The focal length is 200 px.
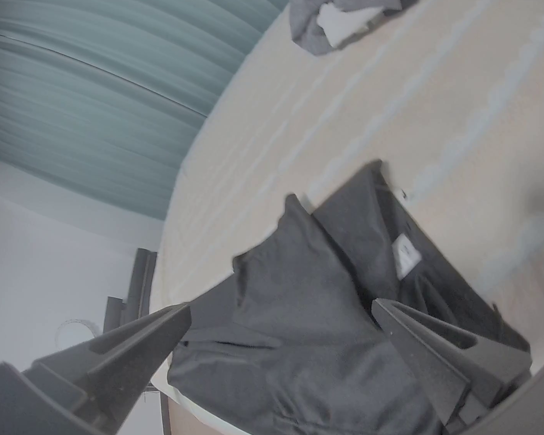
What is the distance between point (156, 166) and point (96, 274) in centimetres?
140.8

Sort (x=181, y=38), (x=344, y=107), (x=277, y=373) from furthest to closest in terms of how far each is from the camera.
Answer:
1. (x=181, y=38)
2. (x=344, y=107)
3. (x=277, y=373)

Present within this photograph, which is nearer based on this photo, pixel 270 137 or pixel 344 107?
pixel 344 107

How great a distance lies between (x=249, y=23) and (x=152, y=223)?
97.06 inches

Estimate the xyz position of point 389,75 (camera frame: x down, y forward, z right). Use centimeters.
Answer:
(-15.0, 16.2, 12.5)

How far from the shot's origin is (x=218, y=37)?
1016mm

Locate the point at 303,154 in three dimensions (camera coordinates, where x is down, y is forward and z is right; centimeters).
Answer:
(-8.1, 24.8, 4.0)

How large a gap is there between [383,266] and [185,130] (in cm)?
184.1

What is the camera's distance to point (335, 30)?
0.704ft

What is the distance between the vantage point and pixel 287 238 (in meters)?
0.222

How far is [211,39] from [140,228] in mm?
2230

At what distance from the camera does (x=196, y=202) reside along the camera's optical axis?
24.79 inches

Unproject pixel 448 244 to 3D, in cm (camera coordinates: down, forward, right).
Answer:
(1.9, 10.1, 11.2)

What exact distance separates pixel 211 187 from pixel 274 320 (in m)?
0.423

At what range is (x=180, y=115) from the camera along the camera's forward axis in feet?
4.739

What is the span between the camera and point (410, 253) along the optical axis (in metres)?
0.117

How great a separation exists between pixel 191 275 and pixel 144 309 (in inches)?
77.50

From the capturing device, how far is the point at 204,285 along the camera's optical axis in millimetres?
386

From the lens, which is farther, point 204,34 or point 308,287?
point 204,34

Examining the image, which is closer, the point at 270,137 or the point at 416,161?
the point at 416,161

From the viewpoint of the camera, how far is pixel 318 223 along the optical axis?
0.192 metres

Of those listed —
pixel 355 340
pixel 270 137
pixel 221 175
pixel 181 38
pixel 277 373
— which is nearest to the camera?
pixel 355 340

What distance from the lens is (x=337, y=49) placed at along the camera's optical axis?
0.244 meters
